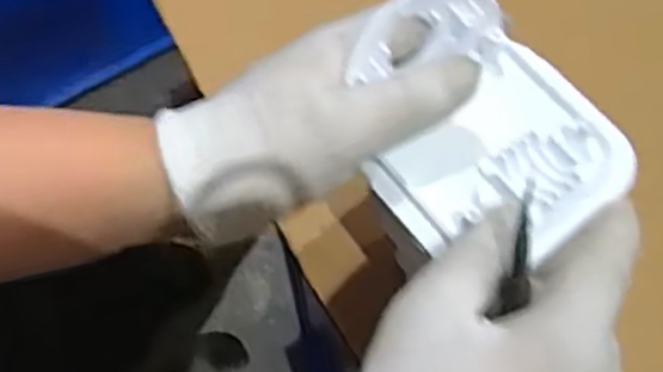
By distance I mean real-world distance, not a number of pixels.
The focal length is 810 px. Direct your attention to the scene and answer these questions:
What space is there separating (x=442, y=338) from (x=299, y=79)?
0.11m

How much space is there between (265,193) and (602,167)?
0.422 ft

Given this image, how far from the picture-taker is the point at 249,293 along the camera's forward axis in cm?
81.6

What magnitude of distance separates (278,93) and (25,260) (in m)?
0.11

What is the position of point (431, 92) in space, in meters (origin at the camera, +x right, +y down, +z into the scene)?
(0.036, -0.033, 0.287)

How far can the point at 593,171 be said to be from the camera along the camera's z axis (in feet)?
1.01

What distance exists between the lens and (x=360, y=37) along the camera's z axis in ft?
0.99

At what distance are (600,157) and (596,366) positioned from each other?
10.0 cm

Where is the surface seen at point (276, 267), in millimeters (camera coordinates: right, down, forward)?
(-56, 84, 833)

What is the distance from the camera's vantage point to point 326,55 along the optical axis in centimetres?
30.3

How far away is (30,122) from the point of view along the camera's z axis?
309 mm

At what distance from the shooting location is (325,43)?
307 millimetres

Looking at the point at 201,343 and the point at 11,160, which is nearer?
the point at 11,160

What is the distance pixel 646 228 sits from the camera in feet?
2.58

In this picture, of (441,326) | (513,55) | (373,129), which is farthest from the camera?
(513,55)

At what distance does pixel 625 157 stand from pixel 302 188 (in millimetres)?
125

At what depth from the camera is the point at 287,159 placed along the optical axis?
28.4cm

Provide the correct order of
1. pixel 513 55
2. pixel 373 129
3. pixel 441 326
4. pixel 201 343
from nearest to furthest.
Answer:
pixel 441 326 → pixel 373 129 → pixel 513 55 → pixel 201 343

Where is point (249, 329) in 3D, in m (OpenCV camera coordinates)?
(-0.081, 0.141, 0.802)

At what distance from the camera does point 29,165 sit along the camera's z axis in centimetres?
29.6

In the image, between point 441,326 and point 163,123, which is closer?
point 441,326

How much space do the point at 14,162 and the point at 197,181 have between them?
0.219 ft
